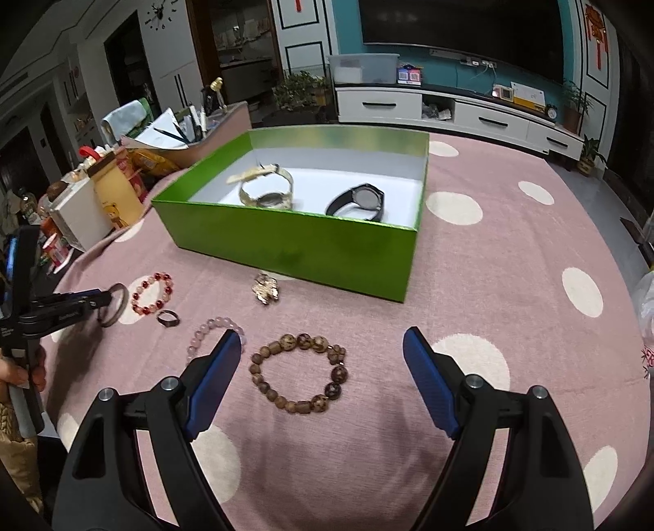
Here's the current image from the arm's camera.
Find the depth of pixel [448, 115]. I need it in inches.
I'd estimate 54.8 inches.
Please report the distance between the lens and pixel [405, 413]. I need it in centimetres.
13.4 centimetres from the camera.
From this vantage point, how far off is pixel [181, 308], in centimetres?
21.4 centimetres, roughly.
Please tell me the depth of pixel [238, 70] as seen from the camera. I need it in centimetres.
Roughly 236.5 centimetres.
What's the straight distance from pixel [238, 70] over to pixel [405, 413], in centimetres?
Straight line: 360.0 centimetres.
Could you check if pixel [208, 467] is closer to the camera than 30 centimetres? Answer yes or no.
Yes
